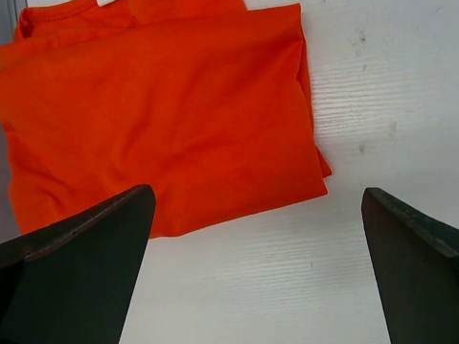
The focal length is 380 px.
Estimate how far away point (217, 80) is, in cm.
28.4
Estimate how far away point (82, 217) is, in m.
0.11
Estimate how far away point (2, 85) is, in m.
0.29
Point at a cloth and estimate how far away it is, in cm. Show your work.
Position in the image: (172, 87)
Edges: (4, 130), (305, 46)
Size in the image = sqrt((305 - 4)^2 + (130 - 46)^2) = 313 px
True size: about 24.8 cm
Depth = focal length * true size / size in the image = 380 * 24.8 / 313 = 30.1 cm
